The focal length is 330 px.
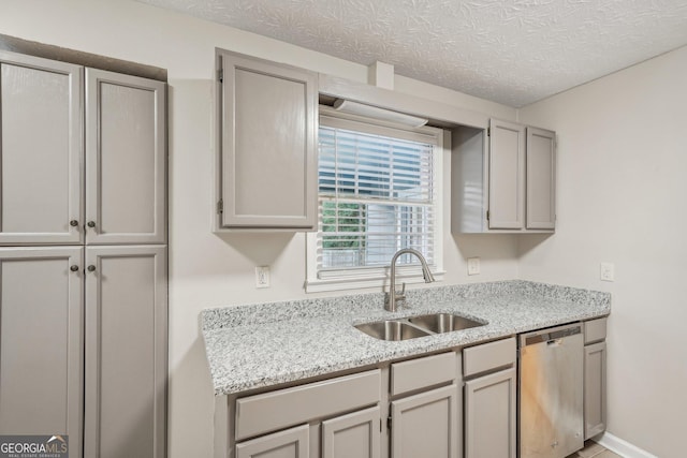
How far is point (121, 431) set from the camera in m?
1.53

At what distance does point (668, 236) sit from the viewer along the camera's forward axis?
191 centimetres

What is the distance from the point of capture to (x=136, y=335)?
1.56 m

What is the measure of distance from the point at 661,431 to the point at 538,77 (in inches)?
90.2

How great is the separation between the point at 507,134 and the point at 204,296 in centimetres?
216

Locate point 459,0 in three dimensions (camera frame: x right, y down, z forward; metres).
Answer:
(0.52, -1.03, 1.49)

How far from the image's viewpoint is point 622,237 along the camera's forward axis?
212 cm

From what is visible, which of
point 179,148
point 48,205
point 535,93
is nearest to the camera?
point 48,205

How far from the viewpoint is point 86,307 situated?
1465 millimetres

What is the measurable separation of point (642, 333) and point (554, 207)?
959 mm

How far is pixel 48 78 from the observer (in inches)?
55.1

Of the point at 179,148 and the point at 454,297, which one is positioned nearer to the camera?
the point at 179,148

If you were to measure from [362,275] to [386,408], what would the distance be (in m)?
0.88

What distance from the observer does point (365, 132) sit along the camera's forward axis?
2.16m

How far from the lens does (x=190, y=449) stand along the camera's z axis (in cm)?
167

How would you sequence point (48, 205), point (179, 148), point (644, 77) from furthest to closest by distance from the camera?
point (644, 77) → point (179, 148) → point (48, 205)

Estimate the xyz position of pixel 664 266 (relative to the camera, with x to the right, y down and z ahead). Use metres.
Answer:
(1.86, 0.22, 1.92)

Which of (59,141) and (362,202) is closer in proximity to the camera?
(59,141)

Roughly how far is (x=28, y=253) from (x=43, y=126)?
54 centimetres

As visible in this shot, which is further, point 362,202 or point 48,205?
point 362,202

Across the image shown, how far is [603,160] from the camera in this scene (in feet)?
7.26

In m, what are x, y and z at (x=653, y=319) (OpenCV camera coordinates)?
(1.85, 0.54, 1.97)

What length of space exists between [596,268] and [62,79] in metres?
3.18
